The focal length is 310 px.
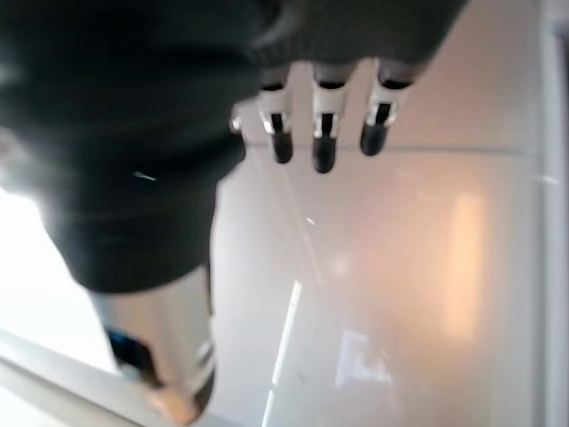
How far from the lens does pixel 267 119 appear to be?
160 millimetres

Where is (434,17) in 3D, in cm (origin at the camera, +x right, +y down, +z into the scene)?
(3.1, -4.0, 6.7)

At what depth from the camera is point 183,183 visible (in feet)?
0.200

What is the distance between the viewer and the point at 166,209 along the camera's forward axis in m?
0.061

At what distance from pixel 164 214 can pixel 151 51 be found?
28 millimetres

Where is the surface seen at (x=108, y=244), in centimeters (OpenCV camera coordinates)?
(-3.4, 0.6, 6.1)

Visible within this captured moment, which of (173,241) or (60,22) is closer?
(60,22)

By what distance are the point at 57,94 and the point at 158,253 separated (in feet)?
0.104

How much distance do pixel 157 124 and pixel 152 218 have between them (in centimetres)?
1.8

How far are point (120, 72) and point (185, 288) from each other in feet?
0.147

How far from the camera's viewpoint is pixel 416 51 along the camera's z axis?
7.4 centimetres

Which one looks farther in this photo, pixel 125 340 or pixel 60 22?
pixel 125 340

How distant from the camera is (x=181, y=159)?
0.060 m

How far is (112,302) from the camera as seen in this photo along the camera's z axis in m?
0.066

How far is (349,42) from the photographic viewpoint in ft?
0.224

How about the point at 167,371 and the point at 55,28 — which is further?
the point at 167,371

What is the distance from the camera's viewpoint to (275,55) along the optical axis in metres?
0.065

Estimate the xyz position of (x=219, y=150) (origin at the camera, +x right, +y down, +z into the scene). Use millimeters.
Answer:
(-13, -13, 64)

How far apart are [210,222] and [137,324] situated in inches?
1.10

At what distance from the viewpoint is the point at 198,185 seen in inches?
2.49
